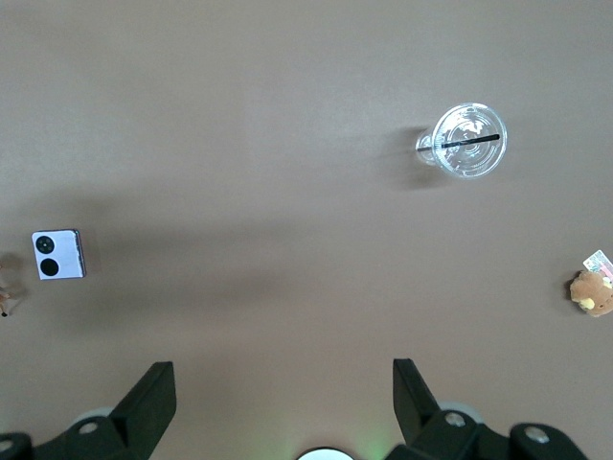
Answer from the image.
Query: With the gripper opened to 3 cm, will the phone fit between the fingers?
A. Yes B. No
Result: B
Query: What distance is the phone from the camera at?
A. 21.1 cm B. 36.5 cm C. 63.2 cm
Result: C
